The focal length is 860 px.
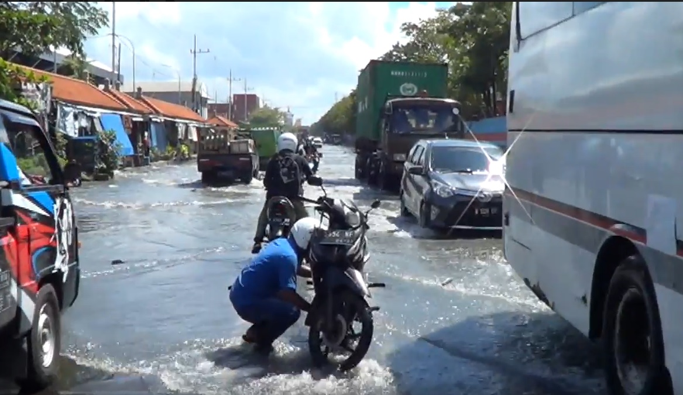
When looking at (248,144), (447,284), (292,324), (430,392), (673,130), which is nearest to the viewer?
(673,130)

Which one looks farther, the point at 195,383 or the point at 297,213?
the point at 297,213

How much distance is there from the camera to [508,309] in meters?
8.55

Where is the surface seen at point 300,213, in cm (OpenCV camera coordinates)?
(-51, 20, 1058)

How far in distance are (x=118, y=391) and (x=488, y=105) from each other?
135 ft

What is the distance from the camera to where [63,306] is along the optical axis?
6230mm

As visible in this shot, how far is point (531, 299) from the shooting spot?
9.01 m

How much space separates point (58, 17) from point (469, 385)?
16.6 metres

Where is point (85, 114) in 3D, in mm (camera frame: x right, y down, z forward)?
(-10227, -3323, 34281)

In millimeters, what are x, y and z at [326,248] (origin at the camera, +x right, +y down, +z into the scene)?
(-109, 383, 6371)

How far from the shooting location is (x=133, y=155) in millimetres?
41219

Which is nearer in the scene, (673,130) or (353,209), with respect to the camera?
(673,130)

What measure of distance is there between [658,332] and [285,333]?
12.2ft

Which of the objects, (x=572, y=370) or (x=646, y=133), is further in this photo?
(x=572, y=370)

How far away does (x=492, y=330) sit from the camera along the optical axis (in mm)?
7668

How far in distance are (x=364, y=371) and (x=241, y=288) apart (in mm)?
1207

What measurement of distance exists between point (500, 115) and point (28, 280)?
32148 millimetres

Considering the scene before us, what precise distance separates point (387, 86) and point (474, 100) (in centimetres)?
2046

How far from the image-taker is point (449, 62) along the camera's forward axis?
48438mm

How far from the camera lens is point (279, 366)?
21.2 feet

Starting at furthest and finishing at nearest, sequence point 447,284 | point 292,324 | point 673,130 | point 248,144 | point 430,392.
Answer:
1. point 248,144
2. point 447,284
3. point 292,324
4. point 430,392
5. point 673,130

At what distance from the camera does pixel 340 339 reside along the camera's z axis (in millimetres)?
6324

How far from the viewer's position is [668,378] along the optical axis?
454 cm
